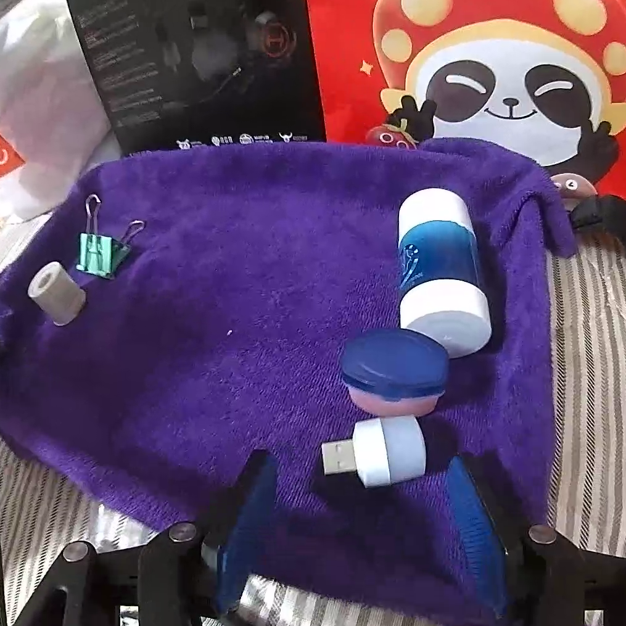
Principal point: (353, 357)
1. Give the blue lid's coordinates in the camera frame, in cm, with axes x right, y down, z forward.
(1.0, 0.1, 12.2)
